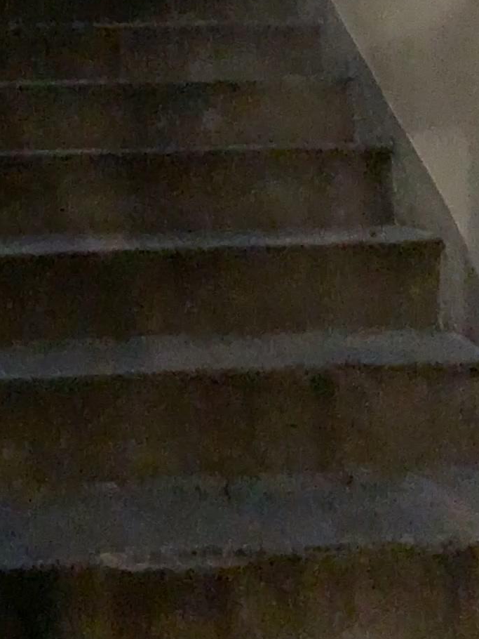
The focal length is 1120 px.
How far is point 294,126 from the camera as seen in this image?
105 inches

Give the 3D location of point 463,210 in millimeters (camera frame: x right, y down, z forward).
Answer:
(403, -197, 2046)

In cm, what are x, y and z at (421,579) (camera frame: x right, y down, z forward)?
(24, 34, 158)

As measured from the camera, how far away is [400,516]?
1.69 meters

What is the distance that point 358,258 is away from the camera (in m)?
2.25

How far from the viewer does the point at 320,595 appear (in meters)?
1.56

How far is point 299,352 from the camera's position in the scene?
1940 millimetres

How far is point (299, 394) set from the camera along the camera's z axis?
6.14 feet

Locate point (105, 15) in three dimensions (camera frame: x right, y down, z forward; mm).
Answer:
(-401, -907, 3283)

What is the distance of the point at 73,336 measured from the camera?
6.73ft

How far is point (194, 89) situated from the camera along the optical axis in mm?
2859

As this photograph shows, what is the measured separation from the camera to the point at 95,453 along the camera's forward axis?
5.93 feet
